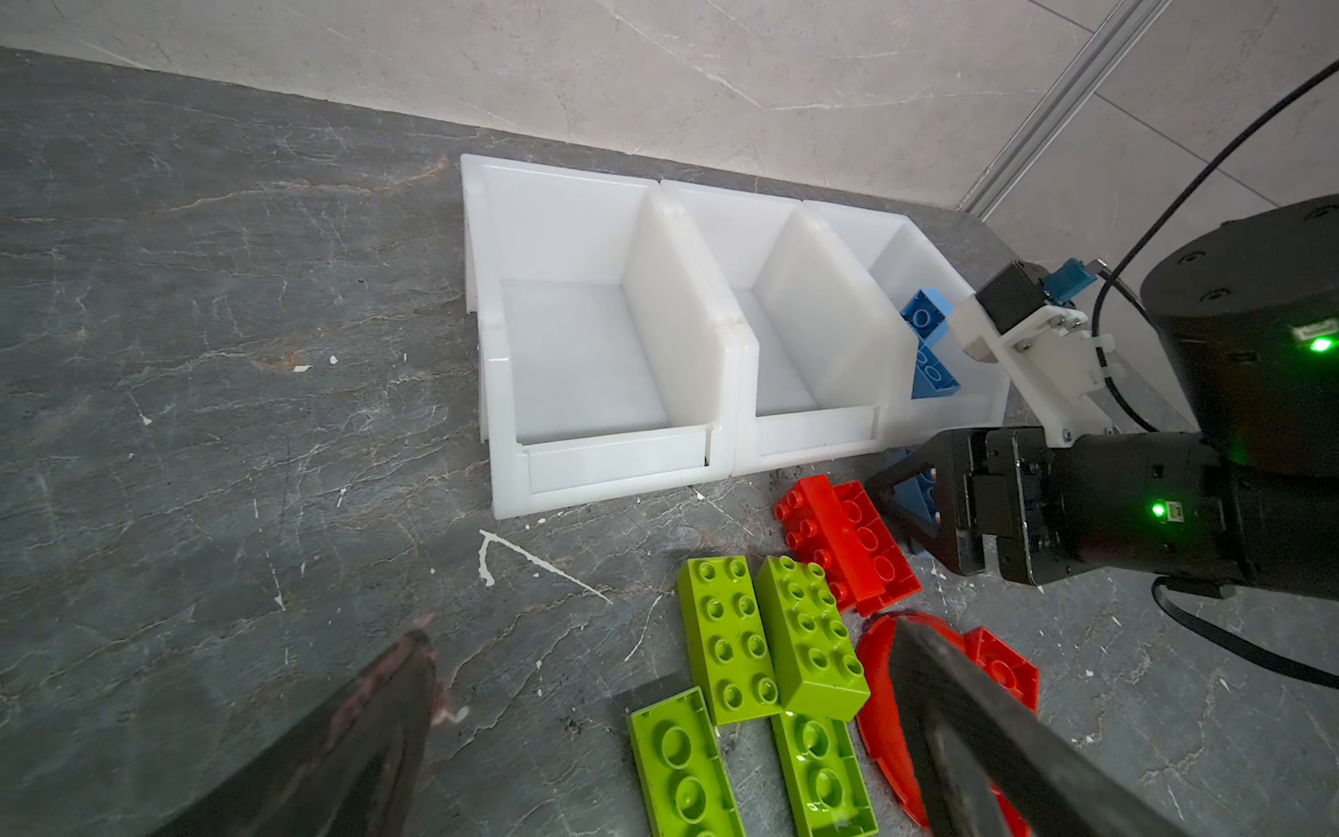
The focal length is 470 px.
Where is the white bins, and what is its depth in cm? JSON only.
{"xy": [616, 464], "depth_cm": 22.2}
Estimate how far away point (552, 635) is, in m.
0.205
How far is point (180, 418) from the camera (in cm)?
21.0
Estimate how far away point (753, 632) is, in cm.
21.2
